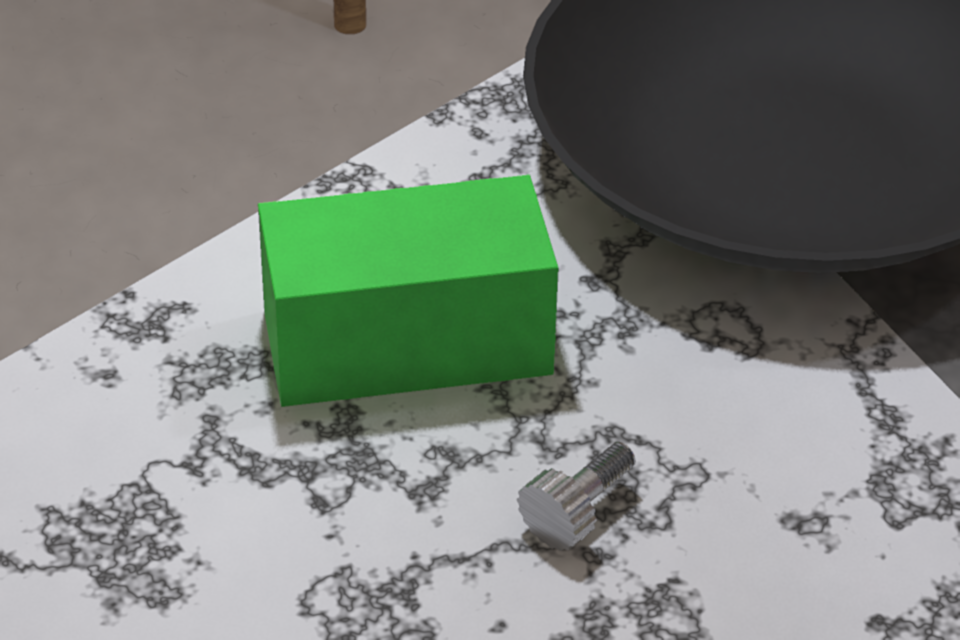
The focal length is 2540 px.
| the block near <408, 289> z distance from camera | 0.641 m |
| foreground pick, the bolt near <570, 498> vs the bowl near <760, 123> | the bolt |
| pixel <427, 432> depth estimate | 0.656 m |
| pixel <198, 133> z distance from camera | 2.063 m |
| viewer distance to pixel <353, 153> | 2.048 m |
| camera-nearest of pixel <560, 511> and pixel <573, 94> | pixel <560, 511> |
